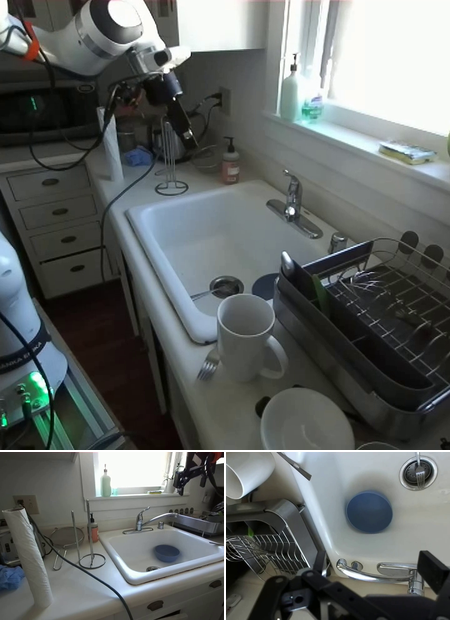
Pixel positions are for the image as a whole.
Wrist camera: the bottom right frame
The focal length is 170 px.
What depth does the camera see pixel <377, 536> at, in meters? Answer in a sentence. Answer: The depth of pixel <377, 536> is 0.676 m.
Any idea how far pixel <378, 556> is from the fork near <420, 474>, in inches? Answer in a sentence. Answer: The direct distance between pixel <378, 556> and the fork near <420, 474> works out to 12.1 in.
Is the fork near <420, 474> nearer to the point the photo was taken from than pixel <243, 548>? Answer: Yes.
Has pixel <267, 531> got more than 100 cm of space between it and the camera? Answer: No.
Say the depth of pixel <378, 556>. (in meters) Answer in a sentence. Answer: The distance from the camera to pixel <378, 556> is 0.608 m.
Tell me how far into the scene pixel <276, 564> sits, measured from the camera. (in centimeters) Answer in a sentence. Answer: In this image, the depth of pixel <276, 564> is roughly 71.2 cm.
